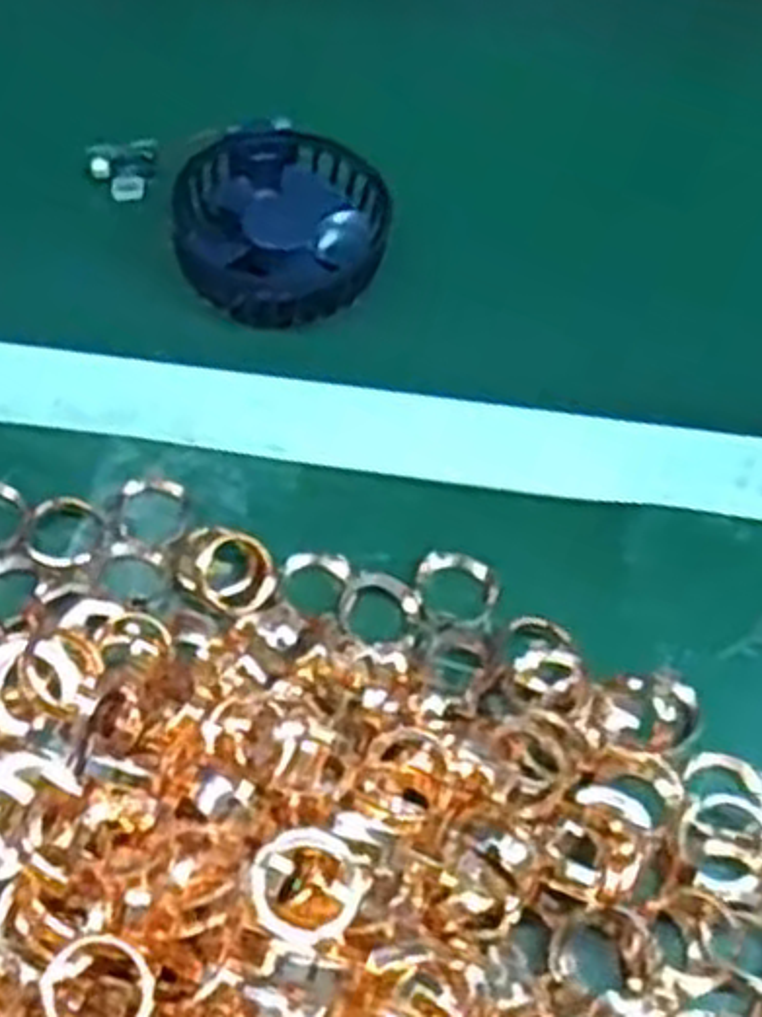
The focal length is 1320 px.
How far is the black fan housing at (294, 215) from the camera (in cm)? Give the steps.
Edge pixels: (172, 227), (390, 227)
True size ≈ 9.1 cm
Apparent size = 390 − 172 = 218 px
Distance = focal length × true size ÷ apparent size = 1320 × 9.1 ÷ 218 = 55.1 cm
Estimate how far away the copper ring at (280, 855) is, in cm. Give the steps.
Edge pixels: (307, 827), (307, 949)
True size ≈ 3.1 cm
Apparent size = 949 − 827 = 122 px
Distance = focal length × true size ÷ apparent size = 1320 × 3.1 ÷ 122 = 33.5 cm
